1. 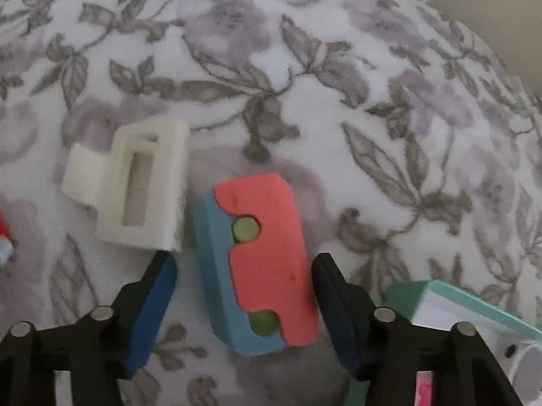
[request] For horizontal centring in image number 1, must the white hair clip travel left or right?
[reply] right
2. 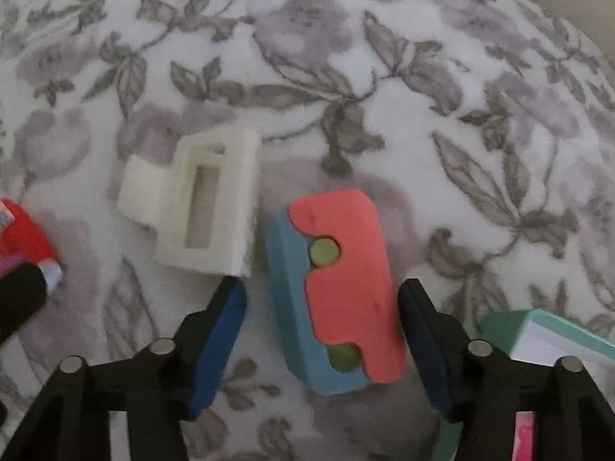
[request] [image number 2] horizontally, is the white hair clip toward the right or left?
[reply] left
